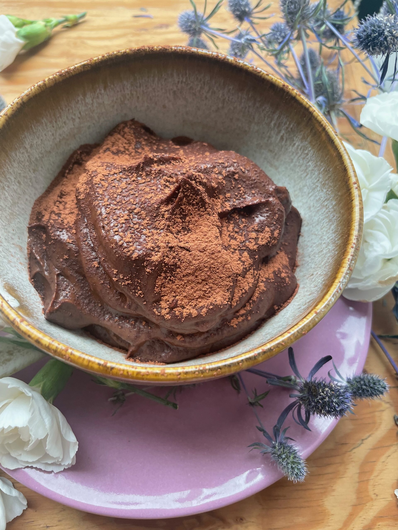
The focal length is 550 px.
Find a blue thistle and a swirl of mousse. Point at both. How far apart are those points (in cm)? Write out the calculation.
Blue thistle: at (312, 392), depth ≈ 22.9 cm
Swirl of mousse: at (162, 245), depth ≈ 20.8 cm
Difference across the image ≈ 8.6 cm
Depth difference = 22.9 - 20.8 = 2.1 cm
Distance = √(difference across the image² + depth difference²) = √(8.6² + 2.1²) = 8.9 cm
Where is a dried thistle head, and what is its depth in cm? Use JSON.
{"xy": [283, 449], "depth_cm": 22.1}
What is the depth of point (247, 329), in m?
0.225
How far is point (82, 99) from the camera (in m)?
0.241
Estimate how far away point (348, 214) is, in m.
0.223
